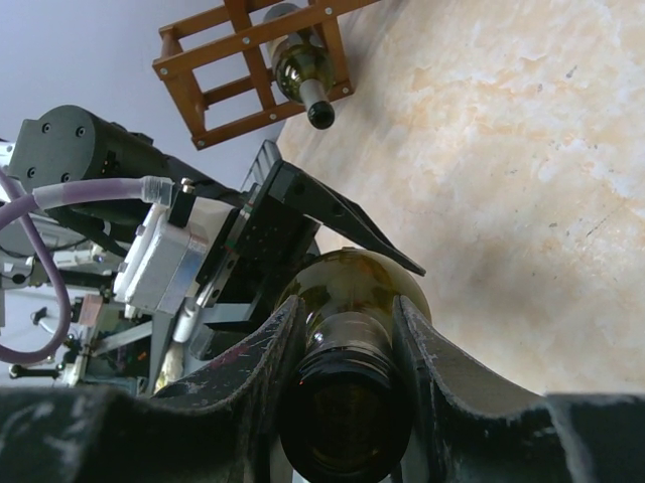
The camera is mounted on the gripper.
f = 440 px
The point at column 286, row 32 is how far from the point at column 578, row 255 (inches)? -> 16.6 inches or so.
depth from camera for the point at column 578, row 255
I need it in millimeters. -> It's 266 millimeters away.
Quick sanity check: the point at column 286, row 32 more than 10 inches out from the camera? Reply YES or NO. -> YES
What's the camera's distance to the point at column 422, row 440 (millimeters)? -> Estimated at 31 millimeters.
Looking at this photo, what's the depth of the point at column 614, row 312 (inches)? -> The point at column 614, row 312 sits about 9.4 inches away.
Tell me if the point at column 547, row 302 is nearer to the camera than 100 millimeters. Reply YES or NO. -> NO
